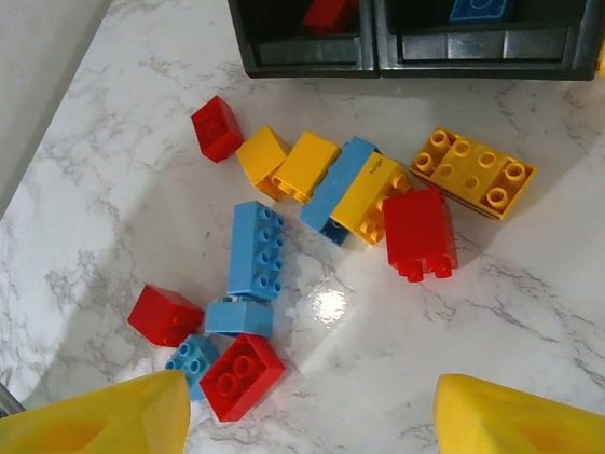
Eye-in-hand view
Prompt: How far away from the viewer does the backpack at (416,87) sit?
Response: not found

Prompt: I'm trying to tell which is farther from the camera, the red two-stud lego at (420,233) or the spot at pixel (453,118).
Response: the spot at pixel (453,118)

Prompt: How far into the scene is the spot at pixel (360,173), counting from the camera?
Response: 25.5 cm

